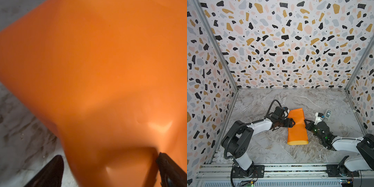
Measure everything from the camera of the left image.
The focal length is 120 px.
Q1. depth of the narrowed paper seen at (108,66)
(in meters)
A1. 0.072 meters.

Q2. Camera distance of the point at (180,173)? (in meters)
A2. 0.062 meters.

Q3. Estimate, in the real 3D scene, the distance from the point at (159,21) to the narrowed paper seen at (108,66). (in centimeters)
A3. 5.7 centimeters.

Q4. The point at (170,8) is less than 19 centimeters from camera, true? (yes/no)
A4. Yes.

